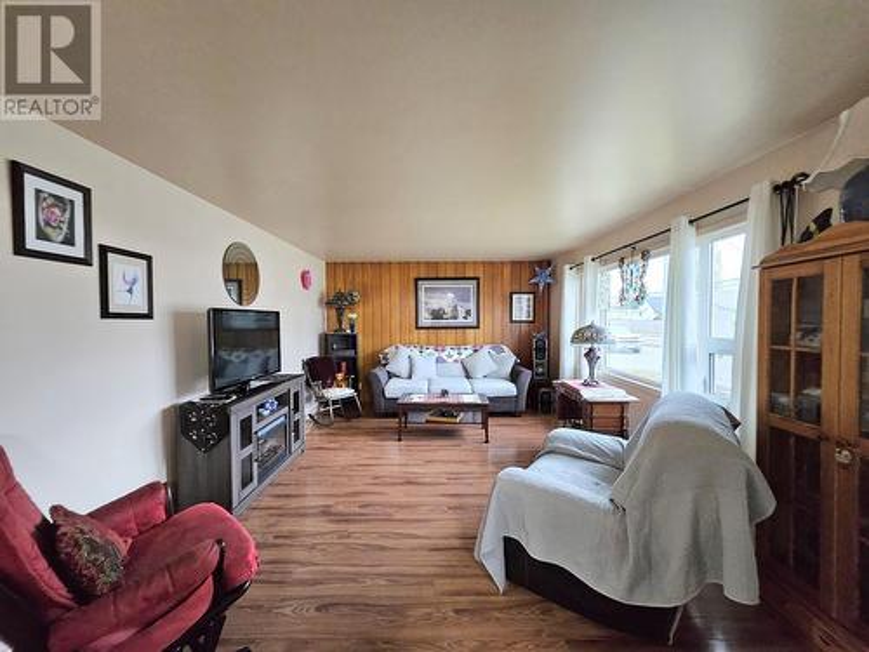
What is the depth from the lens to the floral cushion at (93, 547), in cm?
122.5
